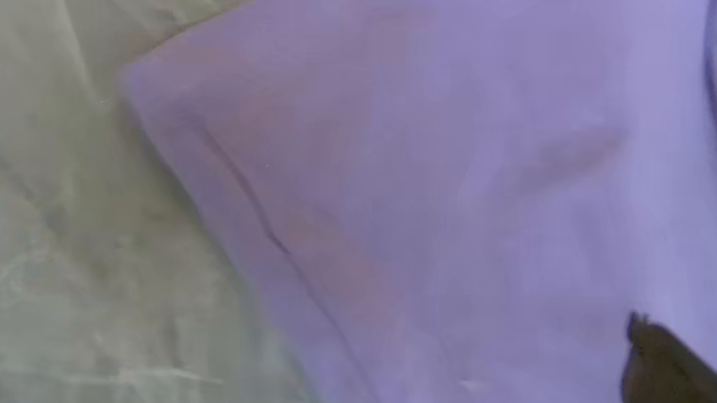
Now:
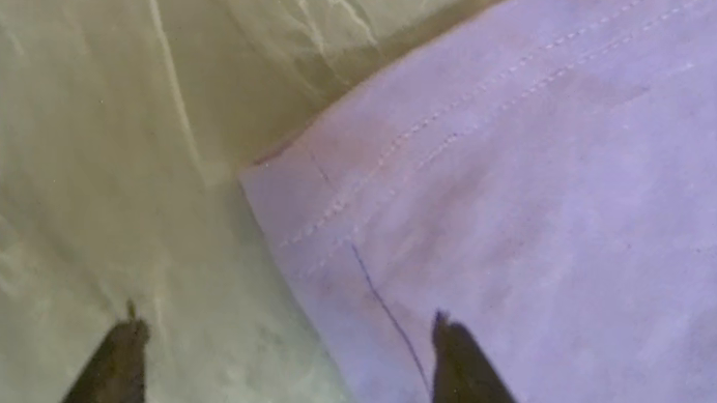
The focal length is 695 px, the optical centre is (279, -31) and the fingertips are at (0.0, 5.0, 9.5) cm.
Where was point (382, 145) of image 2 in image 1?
[223, 59]
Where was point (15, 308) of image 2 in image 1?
out of view
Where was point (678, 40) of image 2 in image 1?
out of view
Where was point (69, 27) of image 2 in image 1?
[2, 20]
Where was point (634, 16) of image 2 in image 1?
out of view
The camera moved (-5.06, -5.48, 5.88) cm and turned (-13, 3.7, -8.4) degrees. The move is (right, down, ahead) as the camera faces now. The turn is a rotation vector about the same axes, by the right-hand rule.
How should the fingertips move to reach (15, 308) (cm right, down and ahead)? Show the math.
Match in image 1: out of view, so can't triangulate
Depth by eye: about 12.2 cm
Right of the camera: about -4.6 cm
Down from the camera: about 5.6 cm
Offset = (right, down, depth) - fingertips = (-4.6, 5.6, 12.2) - (0.0, 5.0, 9.5) = (-4.6, 0.6, 2.7) cm
Is that point where the fingertips would close? no
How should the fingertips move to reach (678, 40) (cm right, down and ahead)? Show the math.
Match in image 1: out of view, so can't triangulate
Depth by eye: about 17.2 cm
Right of the camera = (x - centre x) * depth / focal length = (678 - 279) * 17.2 / 695 = 9.9 cm
Down from the camera = (y - centre y) * depth / focal length = (40 - (-31)) * 17.2 / 695 = 1.8 cm
Offset = (right, down, depth) - fingertips = (9.9, 1.8, 17.2) - (0.0, 5.0, 9.5) = (9.9, -3.2, 7.7) cm
Is that point where the fingertips would close? no
